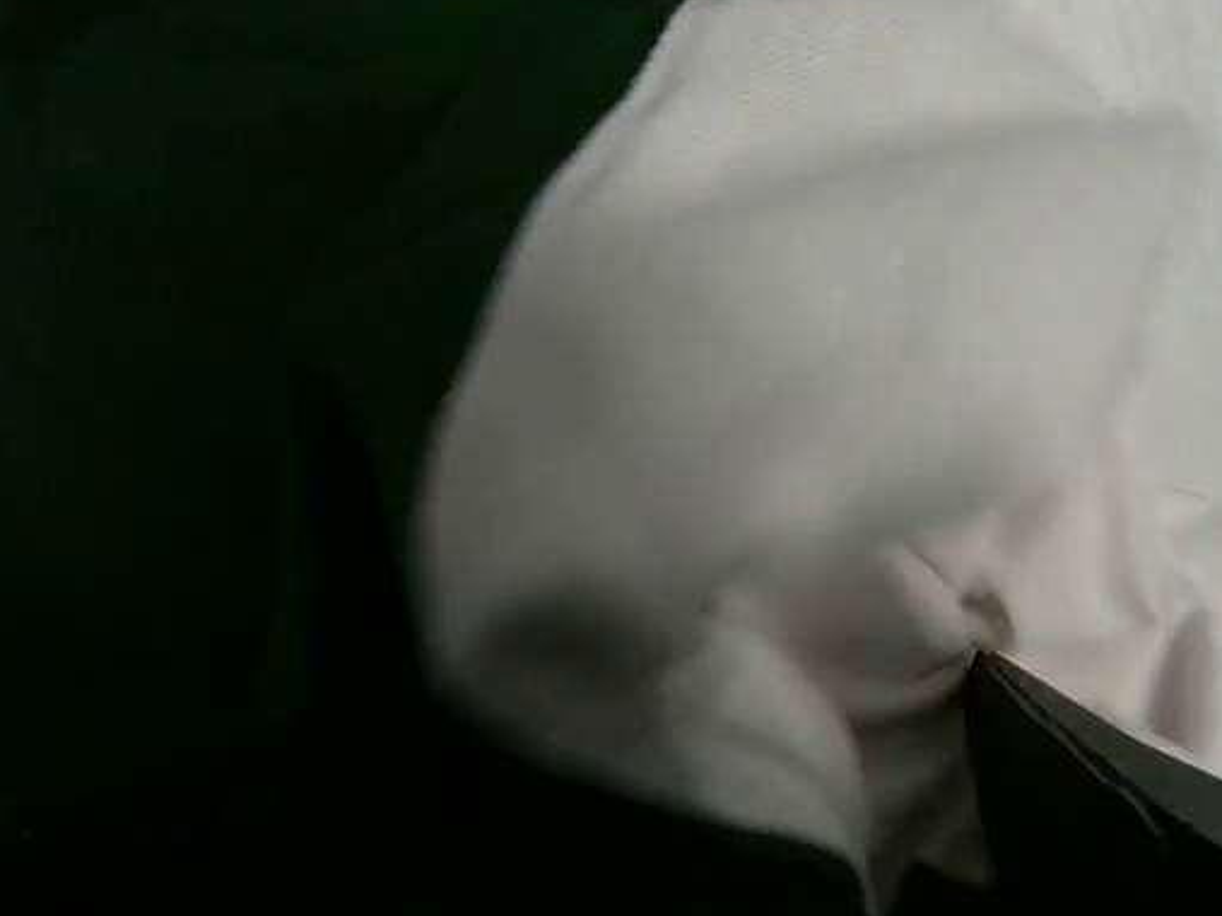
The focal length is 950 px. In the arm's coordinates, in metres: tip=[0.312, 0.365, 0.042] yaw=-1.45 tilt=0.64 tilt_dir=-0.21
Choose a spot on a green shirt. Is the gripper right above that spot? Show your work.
Green shirt: pixel (172, 459)
Spot straight below the gripper: (710, 673)
Gap right in the picture ≈ -0.073 m
Gap up in the picture ≈ 0.035 m
Picture right, in the arm's axes = (cos(yaw), sin(yaw)) = (cos(-1.45), sin(-1.45)) = (0.121, -0.993)
Picture up, in the arm's axes = (-sin(yaw), cos(yaw)) = (0.993, 0.121)
Move = gap right × picture right + gap up × picture up = -0.073 × (0.121, -0.993) + 0.035 × (0.993, 0.121) = (0.026, 0.077) m
Goal = tip + move = (0.312, 0.365) + (0.026, 0.077) = (0.338, 0.442) m
Length of the move = √(0.026² + 0.077²) = 0.081 m
Lined up (within 0.02 m)? 0.081 ≥ 0.02, so no
